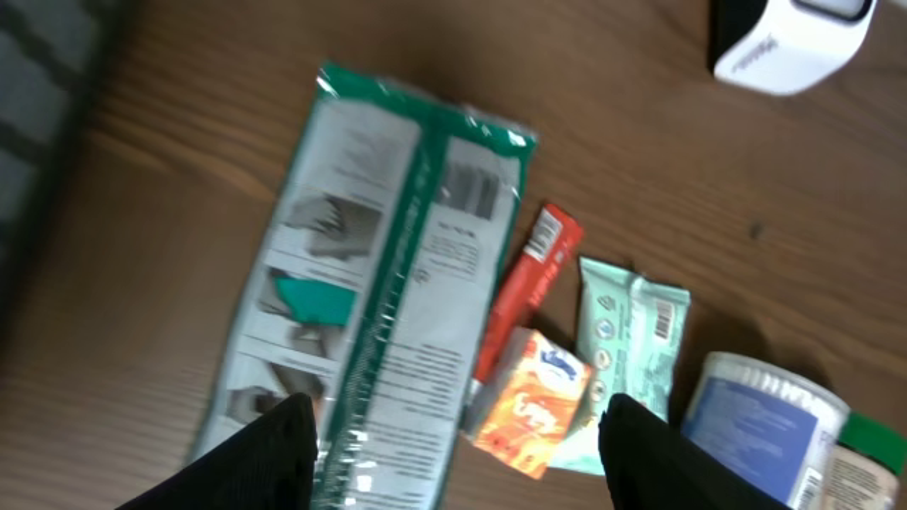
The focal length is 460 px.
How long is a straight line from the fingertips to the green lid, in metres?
0.328 meters.
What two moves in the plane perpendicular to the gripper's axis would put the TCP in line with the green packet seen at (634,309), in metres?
0.113 meters to the right / 0.088 meters down.
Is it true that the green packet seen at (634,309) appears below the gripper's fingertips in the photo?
No.
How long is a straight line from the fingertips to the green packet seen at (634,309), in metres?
0.229 meters.
